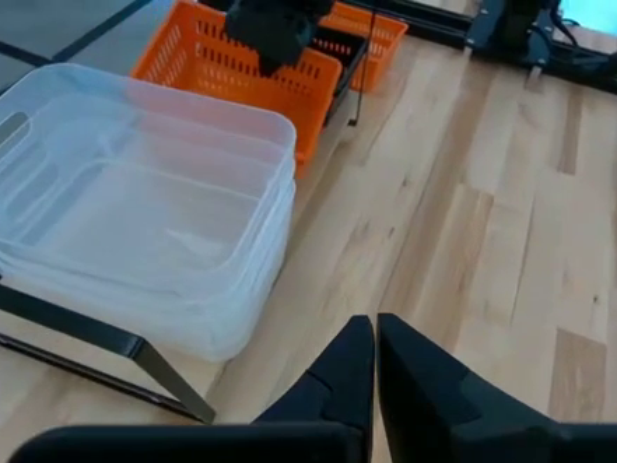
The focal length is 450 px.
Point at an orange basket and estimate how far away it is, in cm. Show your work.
Location: (196, 62)
Endpoints: (162, 24), (323, 121)
Apparent size = sqrt((323 - 162)**2 + (121 - 24)**2) = 188 px
Real size ~ 17.4 cm
Depth = focal length * real size / apparent size = 450 * 17.4 / 188 = 41.6 cm
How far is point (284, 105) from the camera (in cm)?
44.8
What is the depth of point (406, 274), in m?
0.453
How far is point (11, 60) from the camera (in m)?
2.006
